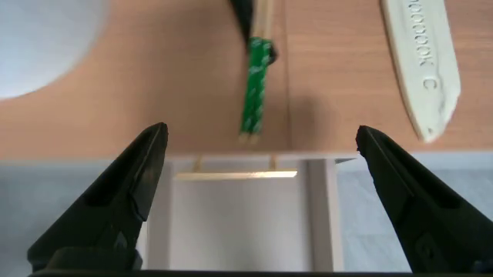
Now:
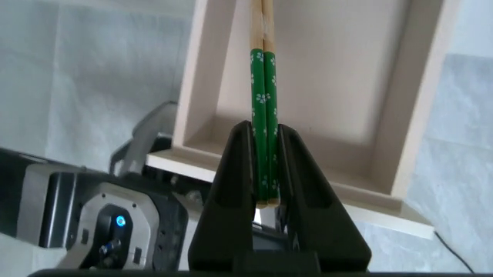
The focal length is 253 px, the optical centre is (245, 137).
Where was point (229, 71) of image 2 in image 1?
[175, 261]
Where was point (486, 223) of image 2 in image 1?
out of view
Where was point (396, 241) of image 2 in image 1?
out of view
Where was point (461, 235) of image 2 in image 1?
out of view
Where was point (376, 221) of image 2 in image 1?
out of view
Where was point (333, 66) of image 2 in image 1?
[266, 237]
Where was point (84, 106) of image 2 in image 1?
out of view
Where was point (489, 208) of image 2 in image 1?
out of view
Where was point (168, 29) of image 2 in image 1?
hidden
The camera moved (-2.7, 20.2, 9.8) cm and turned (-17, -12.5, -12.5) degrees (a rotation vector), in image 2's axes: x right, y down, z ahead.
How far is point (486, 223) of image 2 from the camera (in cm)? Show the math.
Same point in image 1: out of view, so can't triangulate
Depth ≈ 70.1 cm
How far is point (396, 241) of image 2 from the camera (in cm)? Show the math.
Same point in image 1: out of view, so can't triangulate
Depth ≈ 76.8 cm
